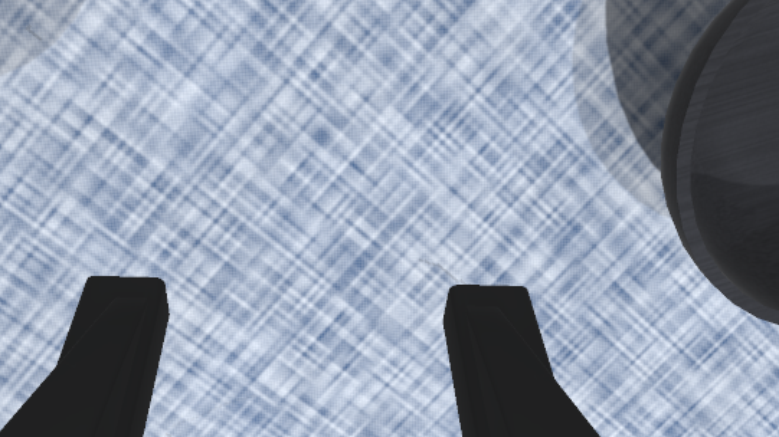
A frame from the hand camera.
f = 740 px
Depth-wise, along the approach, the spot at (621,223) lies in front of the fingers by 7.8 cm.
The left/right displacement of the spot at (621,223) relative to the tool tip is 7.7 cm to the right.
